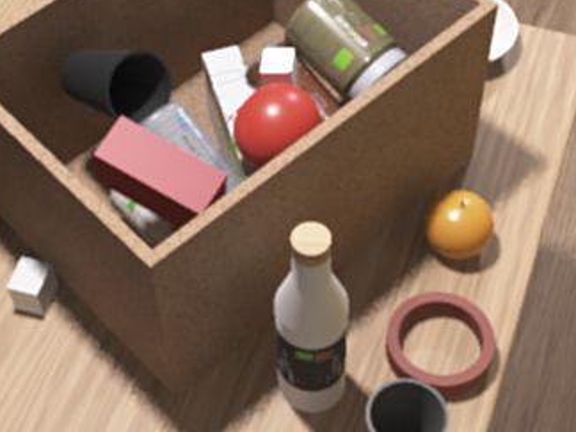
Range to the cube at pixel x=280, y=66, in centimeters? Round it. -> 105 cm
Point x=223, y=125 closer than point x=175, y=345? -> no
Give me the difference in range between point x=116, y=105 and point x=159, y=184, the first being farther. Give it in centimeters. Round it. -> 14 cm
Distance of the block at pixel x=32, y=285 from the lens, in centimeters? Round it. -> 108 cm
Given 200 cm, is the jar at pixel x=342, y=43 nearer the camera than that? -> yes
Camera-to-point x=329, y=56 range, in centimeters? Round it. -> 107 cm
